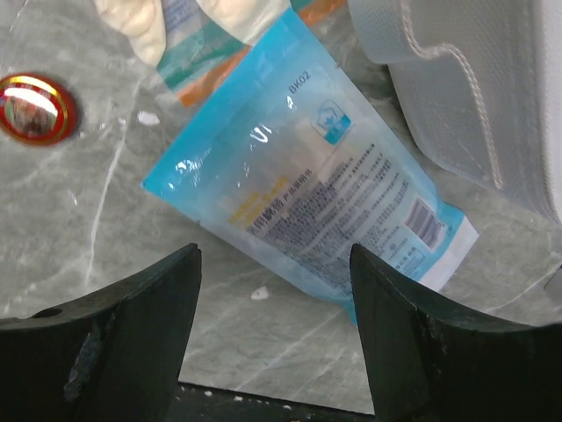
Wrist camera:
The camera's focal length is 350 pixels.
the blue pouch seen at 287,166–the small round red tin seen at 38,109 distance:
9.8 centimeters
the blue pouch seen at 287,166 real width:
9.3 centimeters
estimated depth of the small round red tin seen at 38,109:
12.3 centimeters
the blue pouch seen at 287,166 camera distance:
15.7 centimeters
